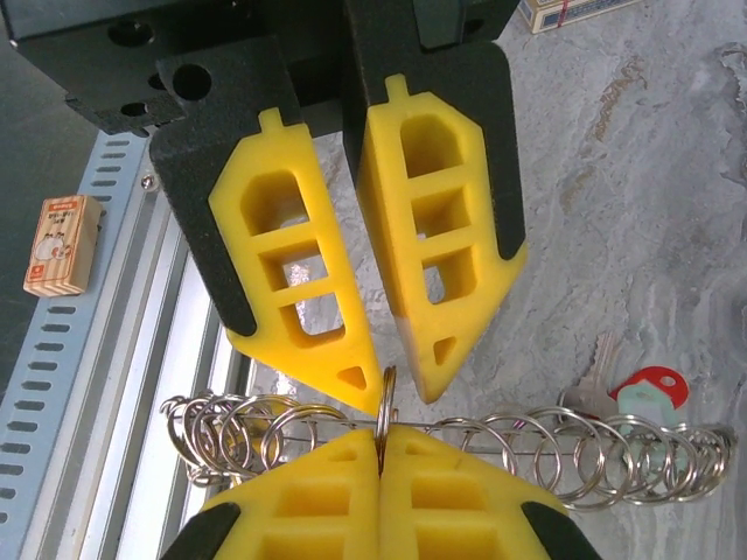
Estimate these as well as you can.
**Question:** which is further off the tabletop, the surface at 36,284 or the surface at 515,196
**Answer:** surface at 515,196

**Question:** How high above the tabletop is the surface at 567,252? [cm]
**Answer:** 0

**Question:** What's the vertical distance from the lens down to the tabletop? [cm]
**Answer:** 23

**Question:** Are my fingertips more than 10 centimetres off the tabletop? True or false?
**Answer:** true

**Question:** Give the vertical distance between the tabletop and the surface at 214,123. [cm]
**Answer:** 17

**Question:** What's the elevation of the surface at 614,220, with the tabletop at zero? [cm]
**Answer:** 0

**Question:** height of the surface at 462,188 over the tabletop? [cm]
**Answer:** 16

